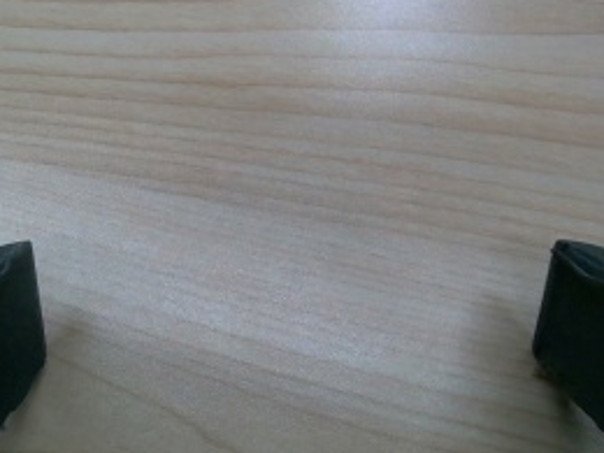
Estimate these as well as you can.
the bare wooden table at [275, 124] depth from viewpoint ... 12.4 cm
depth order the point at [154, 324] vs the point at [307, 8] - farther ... The point at [307, 8]
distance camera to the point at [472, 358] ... 10.2 cm
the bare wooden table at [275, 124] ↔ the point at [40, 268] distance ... 6.3 cm
